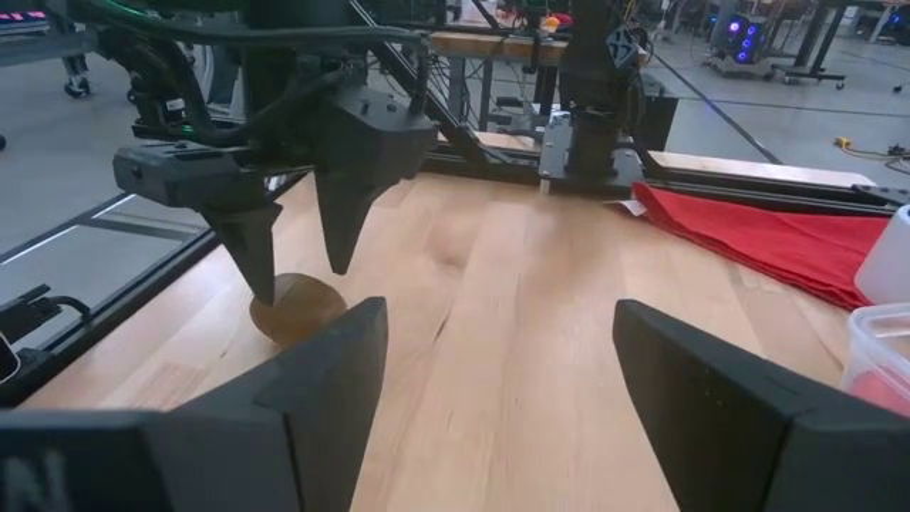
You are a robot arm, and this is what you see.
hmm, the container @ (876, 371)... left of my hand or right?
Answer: right
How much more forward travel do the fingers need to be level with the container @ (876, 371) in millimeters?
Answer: 117 mm
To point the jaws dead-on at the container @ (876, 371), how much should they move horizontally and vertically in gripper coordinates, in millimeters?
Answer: right: 223 mm / down: 96 mm
